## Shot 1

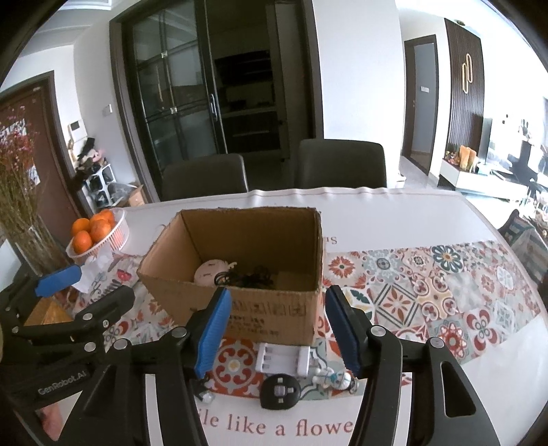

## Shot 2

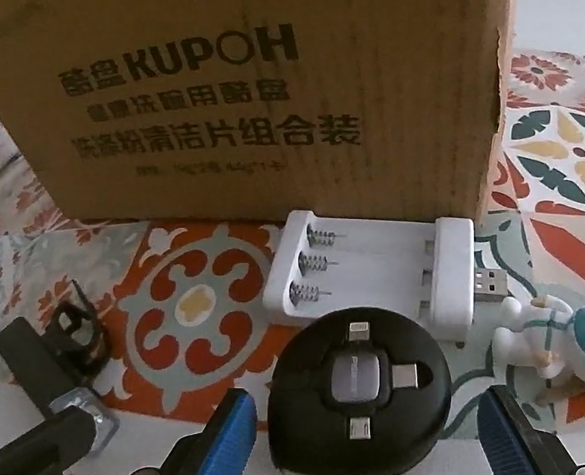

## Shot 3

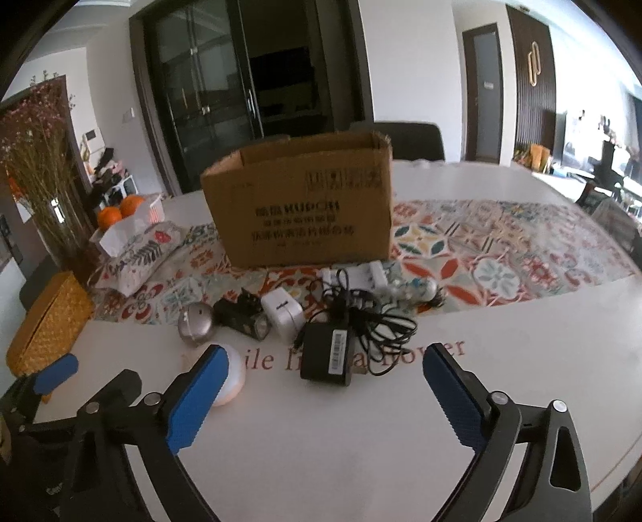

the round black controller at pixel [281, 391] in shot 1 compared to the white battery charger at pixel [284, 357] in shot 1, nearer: The round black controller.
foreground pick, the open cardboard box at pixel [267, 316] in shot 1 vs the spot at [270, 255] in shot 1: The open cardboard box at pixel [267, 316] in shot 1.
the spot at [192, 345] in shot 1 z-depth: 6.9 centimetres.
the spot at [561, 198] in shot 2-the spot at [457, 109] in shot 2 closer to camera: The spot at [457, 109] in shot 2.
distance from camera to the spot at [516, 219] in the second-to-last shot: 16.6 centimetres.
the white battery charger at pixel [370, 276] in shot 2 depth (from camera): 15.5 centimetres.
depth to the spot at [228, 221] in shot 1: 33.1 centimetres.
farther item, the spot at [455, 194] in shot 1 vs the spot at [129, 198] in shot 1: The spot at [129, 198] in shot 1.
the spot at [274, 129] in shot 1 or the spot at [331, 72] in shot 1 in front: The spot at [331, 72] in shot 1.
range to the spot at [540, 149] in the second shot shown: 19.3 centimetres.
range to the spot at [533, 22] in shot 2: 31.6 centimetres.
